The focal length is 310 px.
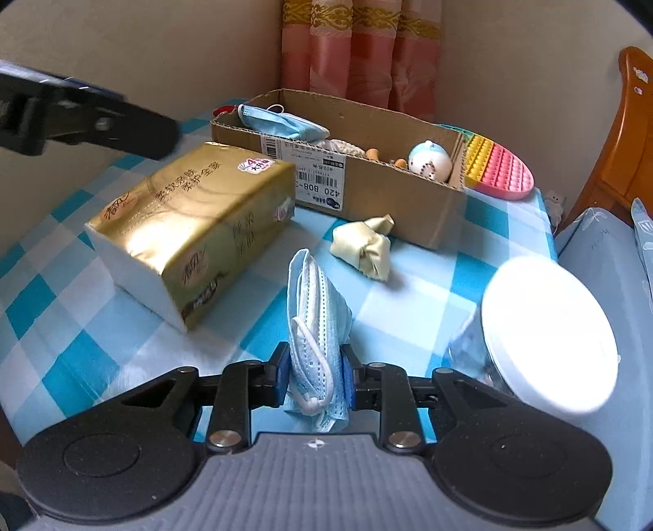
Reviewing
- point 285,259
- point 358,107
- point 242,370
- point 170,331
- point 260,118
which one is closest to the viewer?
point 242,370

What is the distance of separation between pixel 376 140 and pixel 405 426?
0.315m

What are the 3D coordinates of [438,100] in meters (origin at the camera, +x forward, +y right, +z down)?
(0.858, 0.416, -0.617)

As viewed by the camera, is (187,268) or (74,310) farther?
(74,310)

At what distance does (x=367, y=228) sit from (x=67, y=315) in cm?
23.9

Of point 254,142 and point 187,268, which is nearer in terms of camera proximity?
point 187,268

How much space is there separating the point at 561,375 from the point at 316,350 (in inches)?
4.49

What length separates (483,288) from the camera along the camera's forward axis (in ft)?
0.721

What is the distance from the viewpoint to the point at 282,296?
20.3 centimetres

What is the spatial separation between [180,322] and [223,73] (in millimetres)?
479

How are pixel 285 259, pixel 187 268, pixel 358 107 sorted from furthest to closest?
pixel 358 107
pixel 285 259
pixel 187 268

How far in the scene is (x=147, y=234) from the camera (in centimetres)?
15.0

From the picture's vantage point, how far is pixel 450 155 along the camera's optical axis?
0.286 m

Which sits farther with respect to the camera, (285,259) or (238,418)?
(285,259)

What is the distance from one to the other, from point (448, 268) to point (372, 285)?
7.1cm

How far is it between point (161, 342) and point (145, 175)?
23.1cm

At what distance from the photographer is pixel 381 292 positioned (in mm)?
211

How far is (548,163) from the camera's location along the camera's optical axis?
0.789 metres

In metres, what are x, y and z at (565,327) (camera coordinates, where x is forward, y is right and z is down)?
(0.114, 0.125, 0.024)

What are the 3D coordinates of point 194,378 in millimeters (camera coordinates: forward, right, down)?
(89, -40, 32)

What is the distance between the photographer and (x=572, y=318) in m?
0.118

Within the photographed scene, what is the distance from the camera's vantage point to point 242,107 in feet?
0.842

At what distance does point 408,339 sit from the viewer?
7.34 inches
